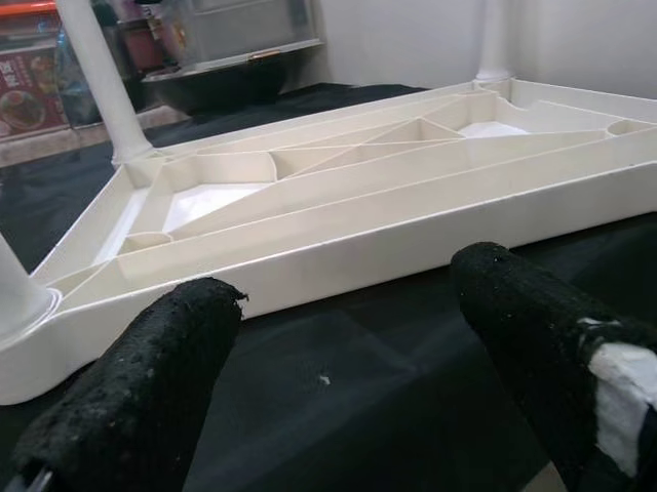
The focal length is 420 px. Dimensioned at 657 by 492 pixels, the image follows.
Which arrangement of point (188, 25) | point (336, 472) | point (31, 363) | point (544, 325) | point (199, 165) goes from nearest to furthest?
1. point (544, 325)
2. point (336, 472)
3. point (31, 363)
4. point (199, 165)
5. point (188, 25)

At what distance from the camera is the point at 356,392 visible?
0.587ft

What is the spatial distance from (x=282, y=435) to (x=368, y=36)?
2.546 feet

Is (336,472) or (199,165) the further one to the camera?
(199,165)

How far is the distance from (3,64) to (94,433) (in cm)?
122.6

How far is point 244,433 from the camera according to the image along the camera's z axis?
16.9 cm

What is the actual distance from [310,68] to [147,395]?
980mm

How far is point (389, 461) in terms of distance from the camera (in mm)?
156

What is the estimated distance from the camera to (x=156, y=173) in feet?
1.466

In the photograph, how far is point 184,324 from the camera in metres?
0.075

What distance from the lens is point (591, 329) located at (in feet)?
0.201

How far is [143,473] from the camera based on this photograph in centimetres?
6.0

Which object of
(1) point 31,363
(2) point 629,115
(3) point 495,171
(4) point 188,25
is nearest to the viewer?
(1) point 31,363

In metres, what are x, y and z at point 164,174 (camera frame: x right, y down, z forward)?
(-0.177, -0.073, 0.432)

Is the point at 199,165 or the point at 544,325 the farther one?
the point at 199,165

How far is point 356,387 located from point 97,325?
0.114 meters

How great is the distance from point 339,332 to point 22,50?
1145 mm

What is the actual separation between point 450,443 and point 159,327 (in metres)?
0.132

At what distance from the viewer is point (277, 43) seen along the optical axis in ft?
2.817

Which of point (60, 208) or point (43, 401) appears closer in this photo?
point (43, 401)

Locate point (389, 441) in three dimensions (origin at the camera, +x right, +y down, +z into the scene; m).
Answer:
(0.021, 0.076, 0.162)

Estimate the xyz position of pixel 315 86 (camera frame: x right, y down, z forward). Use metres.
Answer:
(-0.045, -0.351, 0.923)

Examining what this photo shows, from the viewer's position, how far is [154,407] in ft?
0.202
